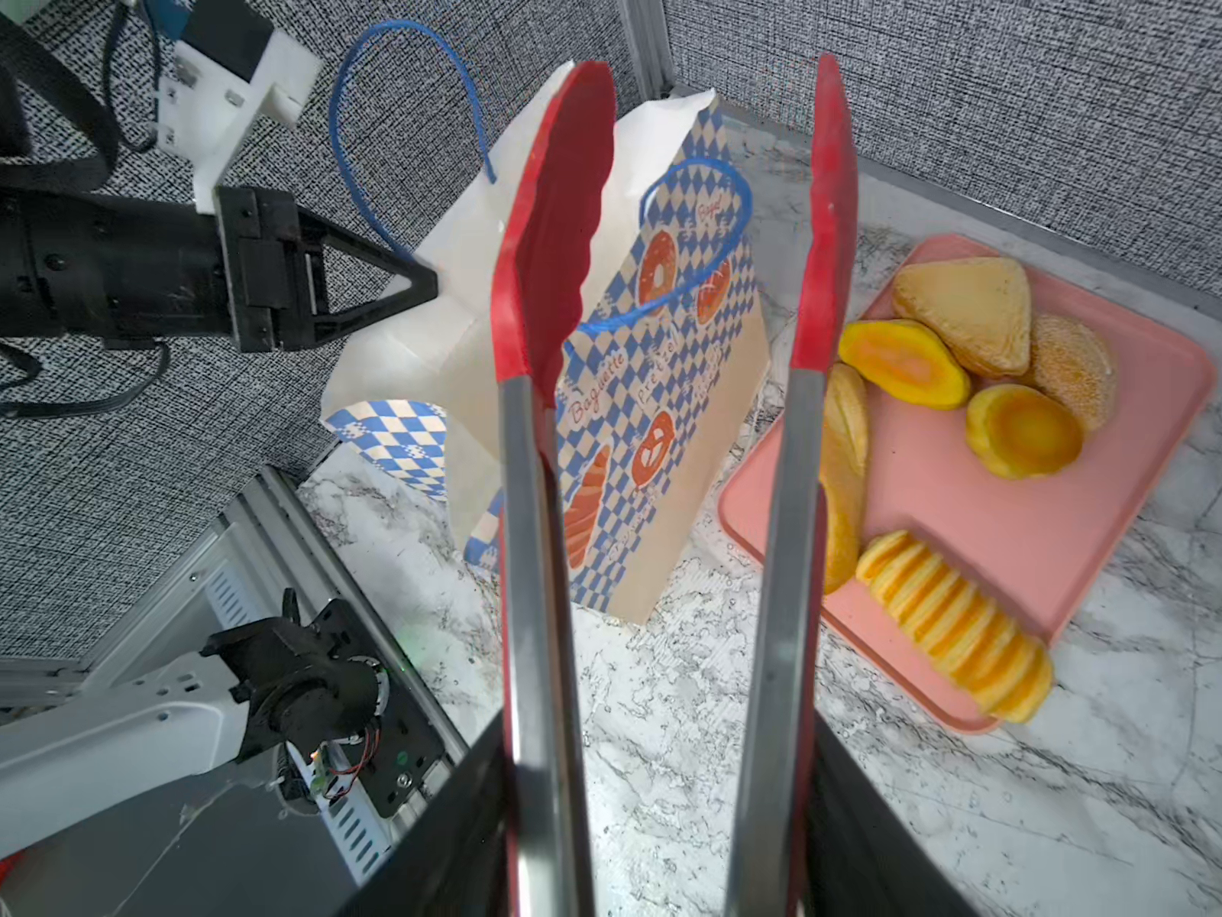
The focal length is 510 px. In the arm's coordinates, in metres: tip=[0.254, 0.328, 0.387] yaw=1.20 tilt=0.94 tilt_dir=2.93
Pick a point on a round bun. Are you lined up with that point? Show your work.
Round bun: at (1023, 432)
Going straight down, the gripper lands at: (751, 715)
Offset right in the picture: about 0.232 m
Offset up in the picture: about 0.188 m
Picture right, in the arm's axes = (cos(yaw), sin(yaw)) = (cos(1.20), sin(1.20)) = (0.362, 0.932)
Picture up, in the arm's axes = (-sin(yaw), cos(yaw)) = (-0.932, 0.362)
Move = offset right * picture right + offset up * picture up = 0.232 * (0.362, 0.932) + 0.188 * (-0.932, 0.362) = (-0.091, 0.284) m
Target = tip + move = (0.254, 0.328) + (-0.091, 0.284) = (0.163, 0.612) m
Length of the move = sqrt((-0.091)^2 + 0.284^2) = 0.298 m
Lined up (within 0.02 m)? 0.298 >= 0.02, so no
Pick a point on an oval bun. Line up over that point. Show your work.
Oval bun: at (903, 365)
Going straight down, the gripper lands at: (751, 715)
Offset right in the picture: about 0.159 m
Offset up in the picture: about 0.264 m
Picture right, in the arm's axes = (cos(yaw), sin(yaw)) = (cos(1.20), sin(1.20)) = (0.362, 0.932)
Picture up, in the arm's axes = (-sin(yaw), cos(yaw)) = (-0.932, 0.362)
Move = offset right * picture right + offset up * picture up = 0.159 * (0.362, 0.932) + 0.264 * (-0.932, 0.362) = (-0.188, 0.244) m
Target = tip + move = (0.254, 0.328) + (-0.188, 0.244) = (0.066, 0.572) m
Length of the move = sqrt((-0.188)^2 + 0.244^2) = 0.308 m
Lined up already (within 0.02 m)? 0.308 >= 0.02, so no
